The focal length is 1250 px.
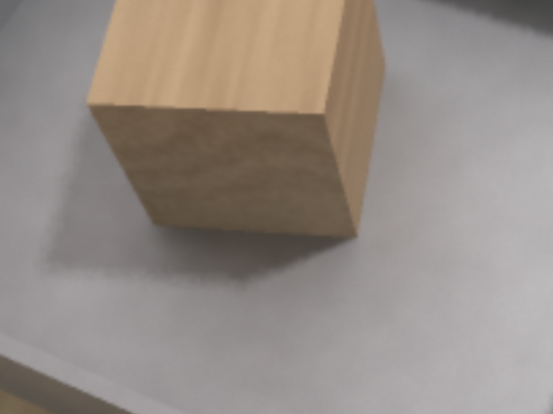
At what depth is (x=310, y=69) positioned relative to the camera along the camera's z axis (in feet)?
0.62

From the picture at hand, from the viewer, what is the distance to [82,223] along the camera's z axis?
0.23 metres

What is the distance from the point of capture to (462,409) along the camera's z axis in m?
0.20

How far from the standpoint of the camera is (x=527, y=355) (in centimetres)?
19.9

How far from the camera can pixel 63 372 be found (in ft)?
0.62

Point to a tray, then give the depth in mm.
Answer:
[294,334], 209 mm

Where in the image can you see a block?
(245, 74)

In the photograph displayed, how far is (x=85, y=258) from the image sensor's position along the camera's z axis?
22.5cm
